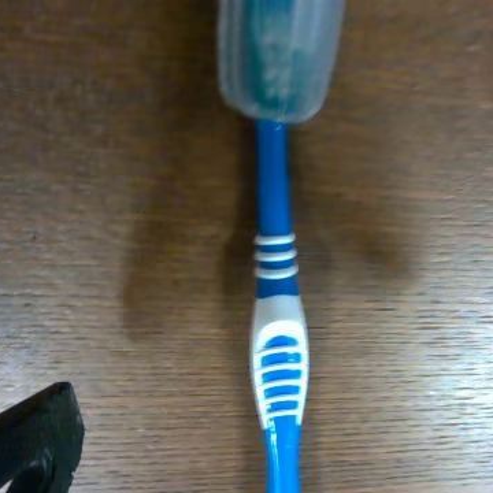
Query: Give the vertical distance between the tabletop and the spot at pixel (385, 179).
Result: Around 0.0 inches.
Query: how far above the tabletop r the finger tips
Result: Around 0.9 inches.
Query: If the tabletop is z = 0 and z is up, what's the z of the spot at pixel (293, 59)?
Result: Around 0.6 inches.
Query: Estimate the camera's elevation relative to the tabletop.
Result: Around 3.9 inches.
